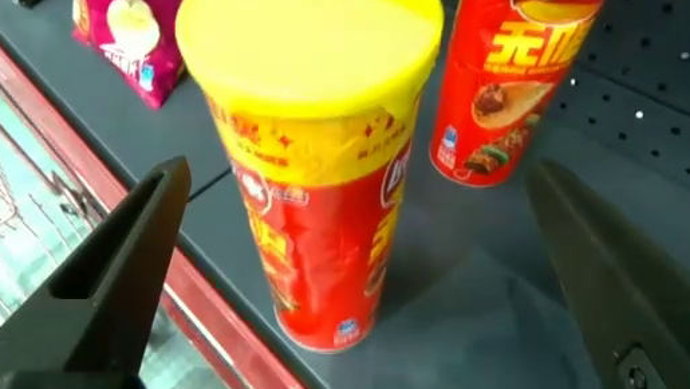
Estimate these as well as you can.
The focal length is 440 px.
- For this image, is the spot at column 50, row 140 less than 30 cm away from the camera? Answer yes or no.
- No
- From where this photo was taken, how far away is the spot at column 453, row 3? Reply in plain English.
- Approximately 37.7 cm.
- Not the pixel distance, the real one: how far is the spot at column 509, row 179 from the spot at column 50, row 140? Reply in plain English.
- The distance is about 42.5 cm.
- What's the range from the camera to the spot at column 539, row 384? Reply in plain English.
- Depth: 25.9 cm.
- Work out how far the spot at column 556, row 150 is from the camera's viewpoint. Reply in plain English.
- 35.9 cm or so.
- In terms of depth, which comes first from the camera: the spot at column 74, row 236 or the spot at column 509, row 179? Reply in plain English.
- The spot at column 509, row 179, it seems.
- Say the depth of the spot at column 290, row 336. Reply in plain English.
- 27.1 cm.
